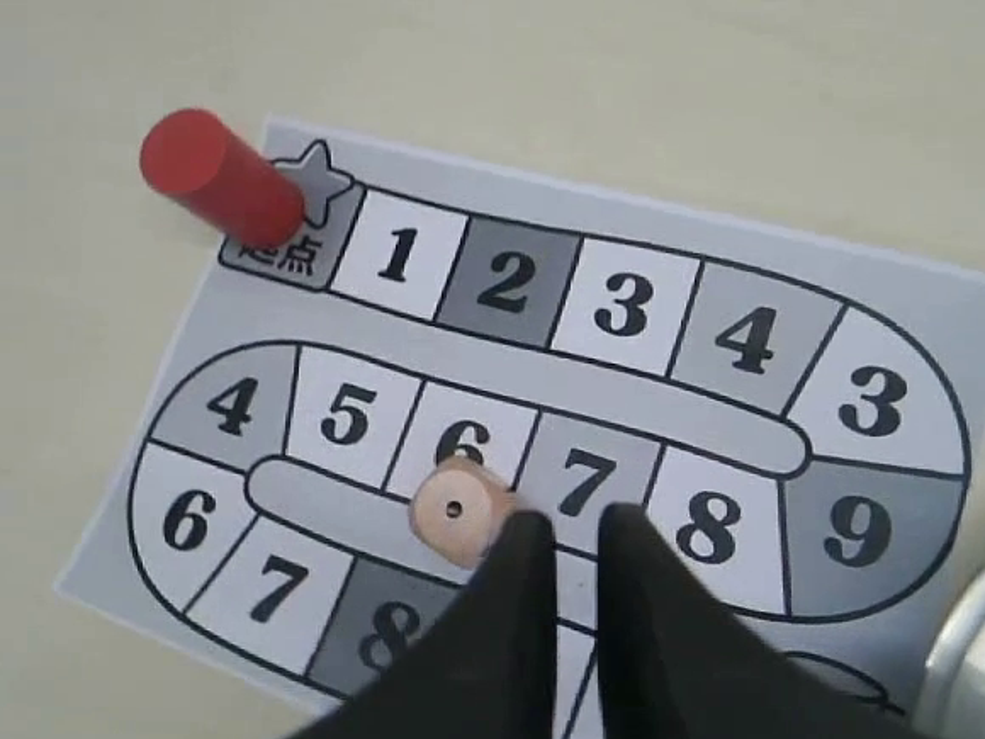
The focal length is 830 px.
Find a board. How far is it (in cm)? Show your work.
Pixel: (778, 389)
Edges: (159, 375), (945, 590)
Apparent size = √((945 − 159)² + (590 − 375)²) = 815 px
Physical size ≈ 29.5 cm
Depth = focal length × physical size ÷ apparent size = 830 × 29.5 ÷ 815 = 30.0 cm
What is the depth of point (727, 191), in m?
0.304
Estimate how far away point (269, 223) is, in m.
0.324
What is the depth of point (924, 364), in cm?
27.6
